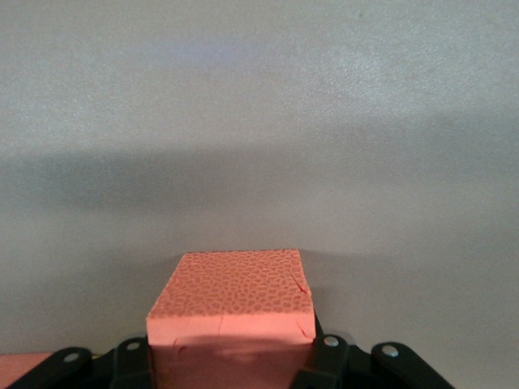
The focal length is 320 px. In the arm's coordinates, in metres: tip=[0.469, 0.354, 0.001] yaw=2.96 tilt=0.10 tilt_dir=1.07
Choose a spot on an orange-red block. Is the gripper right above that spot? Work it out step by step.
Orange-red block: at (236, 296)
Where the gripper would land: (241, 305)
Error right in the image: about 0.003 m
Error up in the image: about 0.030 m
Image right, in the arm's axes = (cos(yaw), sin(yaw)) = (cos(2.96), sin(2.96)) = (-0.984, 0.181)
Image up, in the arm's axes = (-sin(yaw), cos(yaw)) = (-0.181, -0.984)
Move = error right * image right + error up * image up = 0.003 * (-0.984, 0.181) + 0.030 * (-0.181, -0.984) = (-0.008, -0.029) m
Goal = tip + move = (0.469, 0.354) + (-0.008, -0.029) = (0.461, 0.325) m
Distance to move = sqrt((-0.008)^2 + (-0.029)^2) = 0.030 m
Lined up (within 0.02 m)? 0.030 >= 0.02, so no
